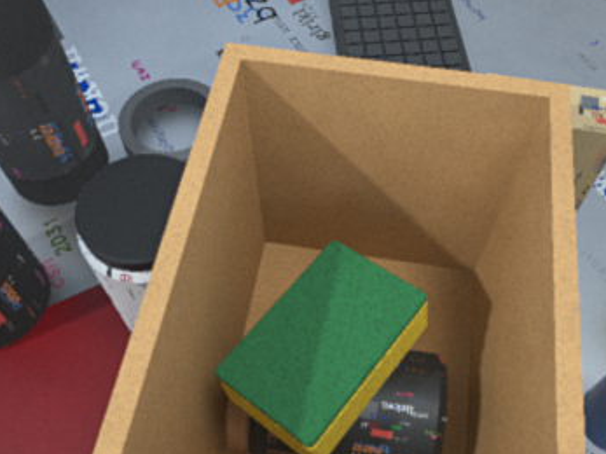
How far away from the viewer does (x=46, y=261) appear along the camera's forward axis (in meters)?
0.58

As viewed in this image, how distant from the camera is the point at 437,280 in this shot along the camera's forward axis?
56.0 cm

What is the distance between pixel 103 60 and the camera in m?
0.70

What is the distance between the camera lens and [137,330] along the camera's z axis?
311 millimetres

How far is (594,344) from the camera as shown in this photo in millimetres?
533
